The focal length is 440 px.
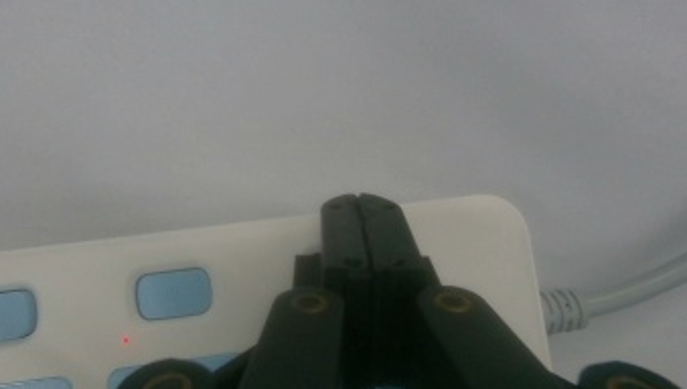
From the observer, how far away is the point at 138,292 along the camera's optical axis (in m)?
0.105

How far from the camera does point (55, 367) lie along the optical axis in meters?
0.100

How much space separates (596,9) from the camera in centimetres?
16.5

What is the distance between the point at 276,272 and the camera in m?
0.109

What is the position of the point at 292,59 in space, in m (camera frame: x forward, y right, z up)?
(0.149, -0.017, 0.045)

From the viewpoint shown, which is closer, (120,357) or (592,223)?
(120,357)

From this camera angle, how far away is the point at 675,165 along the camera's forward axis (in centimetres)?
16.1

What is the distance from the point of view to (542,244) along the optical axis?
0.152 m

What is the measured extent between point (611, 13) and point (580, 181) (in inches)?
2.51

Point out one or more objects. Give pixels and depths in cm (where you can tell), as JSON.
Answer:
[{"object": "cable", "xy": [663, 280]}, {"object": "power strip", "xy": [195, 254], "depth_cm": 10.8}]

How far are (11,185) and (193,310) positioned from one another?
0.080 meters

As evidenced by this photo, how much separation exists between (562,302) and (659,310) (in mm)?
50

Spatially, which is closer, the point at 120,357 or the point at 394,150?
the point at 120,357

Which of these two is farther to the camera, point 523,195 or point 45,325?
point 523,195

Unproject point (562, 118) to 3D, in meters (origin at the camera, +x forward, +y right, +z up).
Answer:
(0.158, 0.076, 0.026)

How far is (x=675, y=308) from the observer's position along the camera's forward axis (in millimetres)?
152

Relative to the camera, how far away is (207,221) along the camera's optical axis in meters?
0.139

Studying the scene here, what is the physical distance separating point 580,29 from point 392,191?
92 mm
